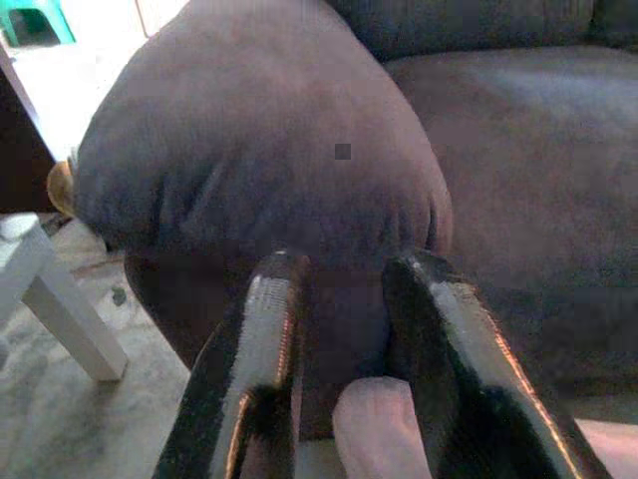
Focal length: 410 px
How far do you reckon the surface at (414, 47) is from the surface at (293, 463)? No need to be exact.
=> 0.71 metres.
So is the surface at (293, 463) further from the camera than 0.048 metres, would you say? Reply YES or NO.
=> YES.
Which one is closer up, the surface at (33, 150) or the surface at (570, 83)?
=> The surface at (570, 83).
